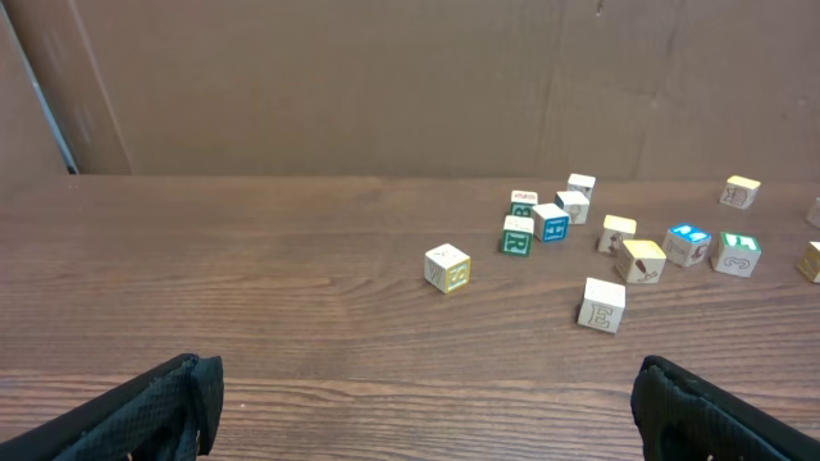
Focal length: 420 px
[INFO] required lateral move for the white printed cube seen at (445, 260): Right.
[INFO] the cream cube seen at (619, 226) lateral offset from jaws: Right: 8.5 inches.
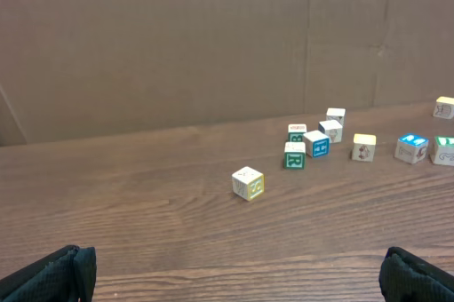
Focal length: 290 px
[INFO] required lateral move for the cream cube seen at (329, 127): Right.
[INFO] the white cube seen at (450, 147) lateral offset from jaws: Right: 12.2 inches.
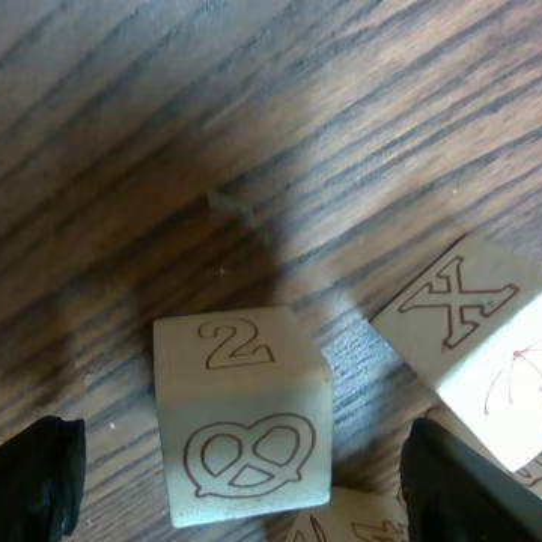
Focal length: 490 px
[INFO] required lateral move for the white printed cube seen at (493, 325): Right.
